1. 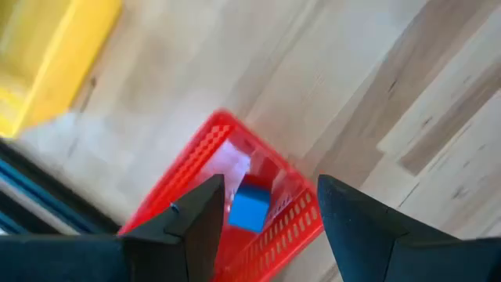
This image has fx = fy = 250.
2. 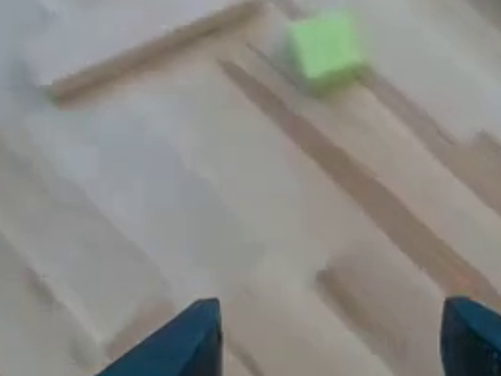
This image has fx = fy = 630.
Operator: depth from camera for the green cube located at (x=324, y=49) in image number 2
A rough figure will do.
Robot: 0.30 metres.
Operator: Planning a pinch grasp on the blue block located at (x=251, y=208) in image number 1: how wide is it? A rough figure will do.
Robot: 0.03 metres.
